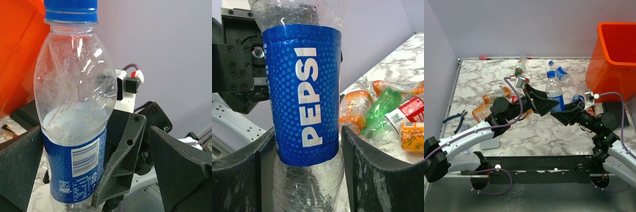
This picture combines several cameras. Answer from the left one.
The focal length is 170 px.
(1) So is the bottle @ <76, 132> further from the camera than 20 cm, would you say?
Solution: no
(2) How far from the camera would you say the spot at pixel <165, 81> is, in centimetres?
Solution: about 65.0 cm
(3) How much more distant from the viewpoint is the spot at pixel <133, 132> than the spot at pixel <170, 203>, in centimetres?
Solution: about 10.8 cm
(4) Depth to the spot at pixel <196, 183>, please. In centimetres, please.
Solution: about 7.3 cm
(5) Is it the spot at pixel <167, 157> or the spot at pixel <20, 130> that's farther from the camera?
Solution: the spot at pixel <20, 130>
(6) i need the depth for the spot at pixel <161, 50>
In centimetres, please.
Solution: about 61.1 cm
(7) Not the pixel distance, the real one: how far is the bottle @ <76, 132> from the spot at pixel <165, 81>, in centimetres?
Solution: about 60.1 cm
